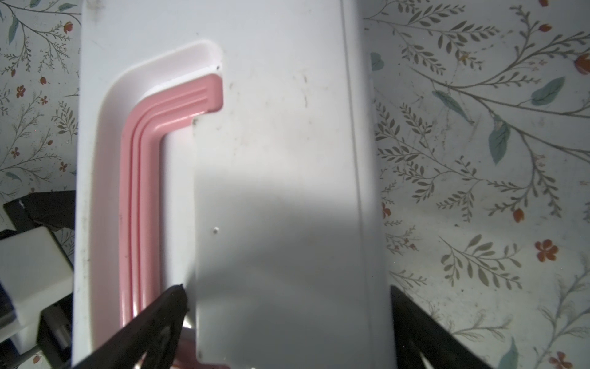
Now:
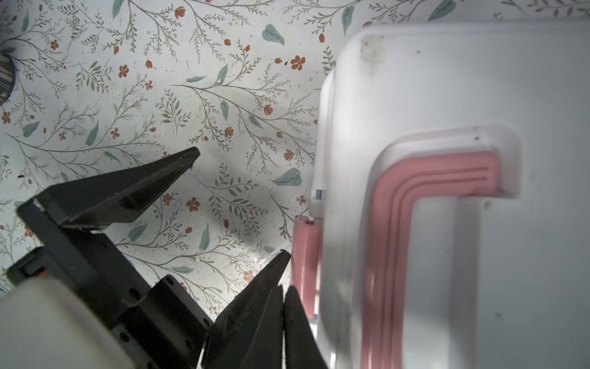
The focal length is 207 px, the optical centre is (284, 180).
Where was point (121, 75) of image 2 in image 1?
[18, 95]
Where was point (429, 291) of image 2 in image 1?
[183, 226]
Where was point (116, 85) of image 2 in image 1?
[15, 105]
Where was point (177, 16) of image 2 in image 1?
[66, 31]
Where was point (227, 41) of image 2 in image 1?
hidden
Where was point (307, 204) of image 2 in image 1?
hidden
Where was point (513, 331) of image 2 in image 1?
[228, 244]
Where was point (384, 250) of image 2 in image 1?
[128, 190]
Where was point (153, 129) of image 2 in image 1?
[50, 142]
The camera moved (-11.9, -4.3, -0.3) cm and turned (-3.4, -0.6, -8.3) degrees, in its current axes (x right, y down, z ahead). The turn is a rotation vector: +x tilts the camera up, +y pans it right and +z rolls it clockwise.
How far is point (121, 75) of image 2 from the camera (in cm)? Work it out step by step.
Match in image 1: (18, 95)
Lens distortion: small, but non-square pixels can throw off triangulation
Depth by eye ~ 27.9 cm
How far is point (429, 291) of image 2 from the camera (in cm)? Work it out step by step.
Match in image 1: (183, 226)
Lens distortion: small, but non-square pixels can throw off triangulation
Depth by eye ~ 10.1 cm
